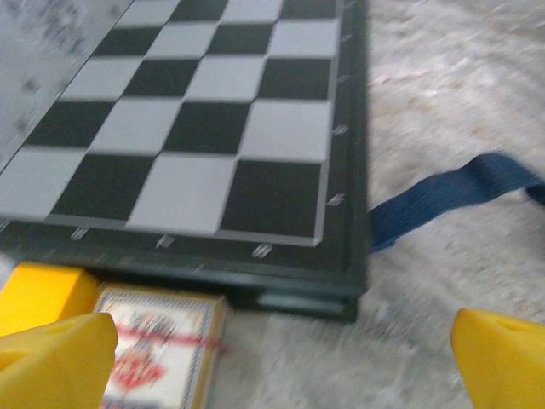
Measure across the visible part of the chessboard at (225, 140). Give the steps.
Physical size: about 17.8 cm
Edge pixels: (25, 140), (364, 140)
Size in the image = 364 - 25 = 339 px
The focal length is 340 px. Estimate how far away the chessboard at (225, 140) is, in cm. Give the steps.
Depth = focal length * physical size / size in the image = 340 * 17.8 / 339 = 17.9 cm
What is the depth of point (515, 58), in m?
0.237
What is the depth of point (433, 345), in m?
0.140
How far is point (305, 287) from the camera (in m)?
0.120
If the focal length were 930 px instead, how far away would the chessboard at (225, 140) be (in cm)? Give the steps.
Depth = focal length * physical size / size in the image = 930 * 17.8 / 339 = 48.8 cm
